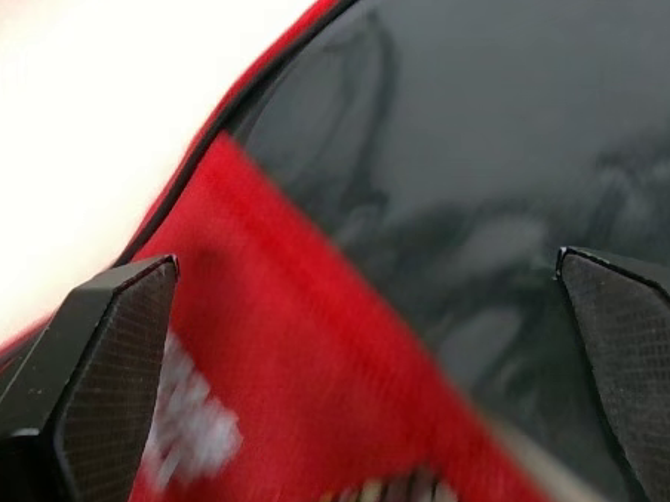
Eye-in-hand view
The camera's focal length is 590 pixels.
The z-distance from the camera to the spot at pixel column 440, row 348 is 4 inches.
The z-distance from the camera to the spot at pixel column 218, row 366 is 4 inches.
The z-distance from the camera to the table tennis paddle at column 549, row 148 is 5 inches.
